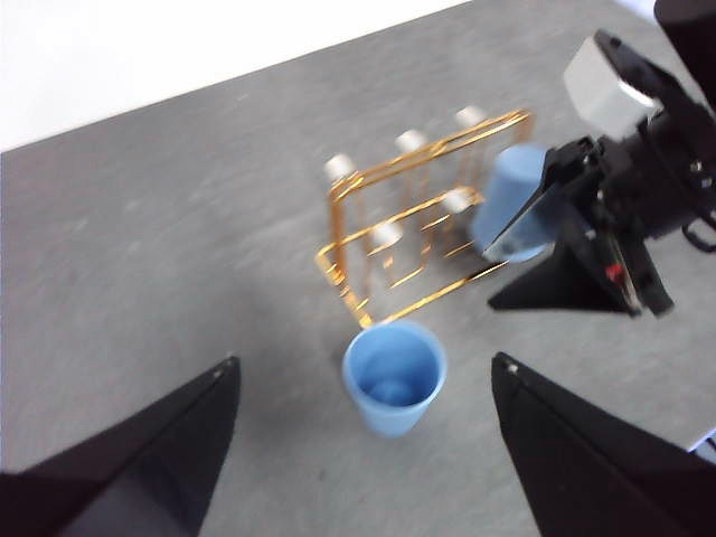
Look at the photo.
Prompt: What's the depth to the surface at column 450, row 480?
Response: 47.2 cm

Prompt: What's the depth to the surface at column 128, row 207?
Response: 66.7 cm

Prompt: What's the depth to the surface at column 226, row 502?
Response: 46.2 cm

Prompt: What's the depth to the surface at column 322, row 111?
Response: 78.3 cm

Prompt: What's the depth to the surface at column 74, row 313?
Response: 57.5 cm

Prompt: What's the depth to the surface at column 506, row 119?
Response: 51.3 cm

